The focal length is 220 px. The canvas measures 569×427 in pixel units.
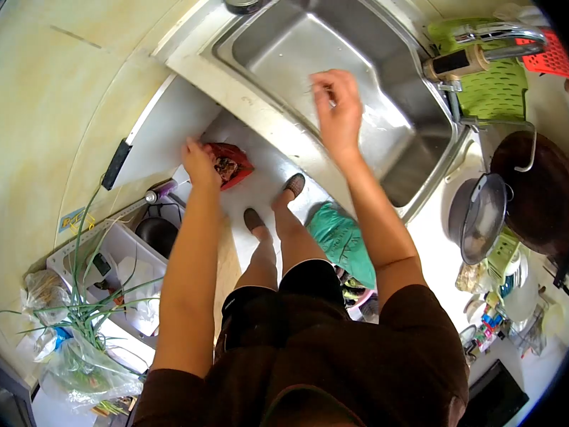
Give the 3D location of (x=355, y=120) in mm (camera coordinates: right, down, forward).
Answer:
(99, -125, 268)

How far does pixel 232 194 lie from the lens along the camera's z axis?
4.147ft

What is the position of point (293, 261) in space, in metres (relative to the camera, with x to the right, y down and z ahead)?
(0.029, 0.152, 0.679)

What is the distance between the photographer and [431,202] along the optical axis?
0.491 meters

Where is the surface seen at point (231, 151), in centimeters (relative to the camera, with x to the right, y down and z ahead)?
(-26.9, -31.2, 105.6)

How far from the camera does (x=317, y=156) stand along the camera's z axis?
42.9cm

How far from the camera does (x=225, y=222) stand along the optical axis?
1.171 meters

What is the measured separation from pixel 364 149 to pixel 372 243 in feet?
1.324

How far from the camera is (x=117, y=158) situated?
0.422 metres

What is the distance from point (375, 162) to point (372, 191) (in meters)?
0.381

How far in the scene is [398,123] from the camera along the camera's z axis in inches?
23.93

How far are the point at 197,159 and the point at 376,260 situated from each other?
378 mm

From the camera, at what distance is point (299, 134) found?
413 millimetres

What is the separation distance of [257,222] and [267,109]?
2.867 feet

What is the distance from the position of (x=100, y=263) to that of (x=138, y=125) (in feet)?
1.914

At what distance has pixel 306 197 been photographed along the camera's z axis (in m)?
1.233

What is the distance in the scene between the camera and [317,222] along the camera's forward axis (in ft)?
3.883

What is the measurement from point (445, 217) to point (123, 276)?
1.090 metres
